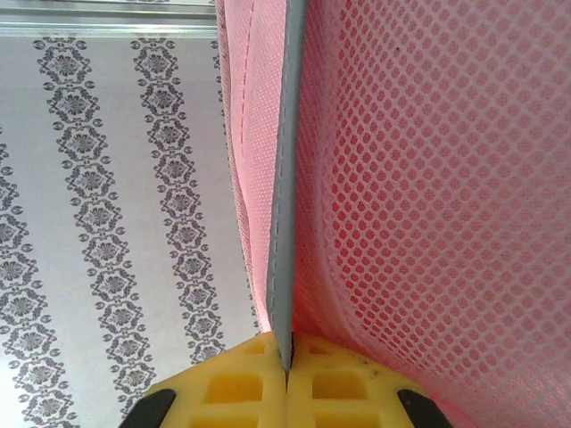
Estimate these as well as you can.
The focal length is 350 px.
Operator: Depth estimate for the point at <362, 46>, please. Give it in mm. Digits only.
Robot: 79
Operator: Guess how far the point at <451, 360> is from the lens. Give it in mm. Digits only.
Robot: 80
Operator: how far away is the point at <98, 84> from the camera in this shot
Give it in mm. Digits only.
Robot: 556
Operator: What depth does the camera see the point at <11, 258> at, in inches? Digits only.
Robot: 21.0
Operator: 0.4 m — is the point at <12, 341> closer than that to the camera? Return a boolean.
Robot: false
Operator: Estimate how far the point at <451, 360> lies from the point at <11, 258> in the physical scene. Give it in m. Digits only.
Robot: 0.648
